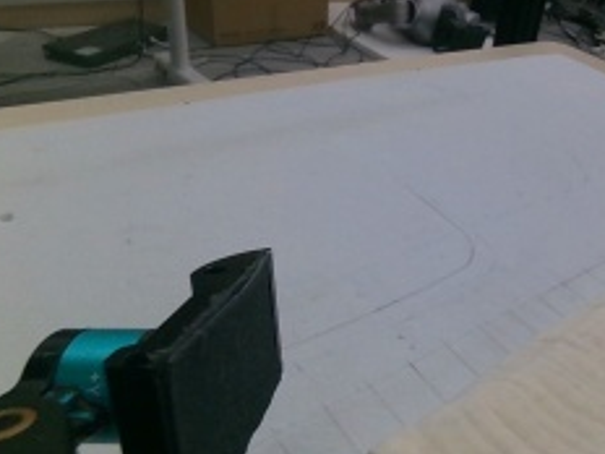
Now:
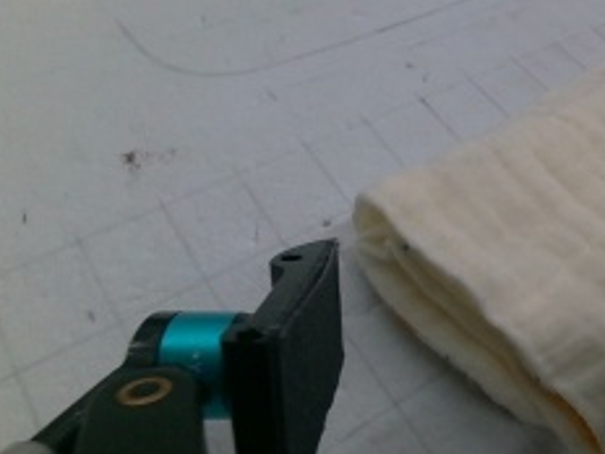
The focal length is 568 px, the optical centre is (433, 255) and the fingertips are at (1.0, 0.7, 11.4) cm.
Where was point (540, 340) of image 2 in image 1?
out of view
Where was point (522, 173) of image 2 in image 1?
[486, 429]
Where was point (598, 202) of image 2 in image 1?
[543, 447]
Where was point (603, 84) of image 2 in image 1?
[543, 352]
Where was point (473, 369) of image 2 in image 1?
out of view
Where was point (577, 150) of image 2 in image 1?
[525, 407]
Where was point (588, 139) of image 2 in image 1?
[533, 398]
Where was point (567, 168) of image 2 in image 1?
[519, 422]
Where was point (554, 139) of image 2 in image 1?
[508, 400]
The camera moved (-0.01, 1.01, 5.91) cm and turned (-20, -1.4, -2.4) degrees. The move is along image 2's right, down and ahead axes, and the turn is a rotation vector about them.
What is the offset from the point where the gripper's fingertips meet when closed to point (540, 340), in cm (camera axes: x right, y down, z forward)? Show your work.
Match in image 1: out of view, so can't triangulate
Estimated depth ≈ 10.9 cm
Right of the camera = (x - centre x) × depth / focal length = (540 - 433) × 10.9 / 568 = 2.1 cm
Down from the camera = (y - centre y) × depth / focal length = (340 - 255) × 10.9 / 568 = 1.6 cm
From the fingertips = (right, down, depth) - fingertips = (2.1, 1.6, 10.9) - (1.0, 0.7, 11.4) = (1.1, 0.9, -0.5) cm
Would closing now pinch that exact spot? yes
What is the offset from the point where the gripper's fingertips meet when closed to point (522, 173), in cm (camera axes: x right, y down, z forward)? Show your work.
Match in image 1: (486, 429)
Lens distortion: small
Without the rotation = (486, 429) rotated by (20, 1.4, 2.4) degrees = (495, 228)
Disparity in y = 228 - 173 = 55 px
Pixels from centre = 228 - 255 = -27 px
Depth = (focal length × move down - pixels from centre × move ahead) / disparity = (568 × 1.01 - (-27) × 5.91) / 55 = (573.68 - (-159.57)) / 55 = 733.25 / 55 = 13.3 cm
Right of the camera = (x - centre x) × depth / focal length = (522 - 433) × 13.3 / 568 = 2.1 cm
Down from the camera = (y - centre y) × depth / focal length = (173 - 255) × 13.3 / 568 = -1.9 cm
From the fingertips = (right, down, depth) - fingertips = (2.1, -1.9, 13.3) - (1.0, 0.7, 11.4) = (1.1, -2.6, 1.9) cm
Would closing now pinch that exact spot? no
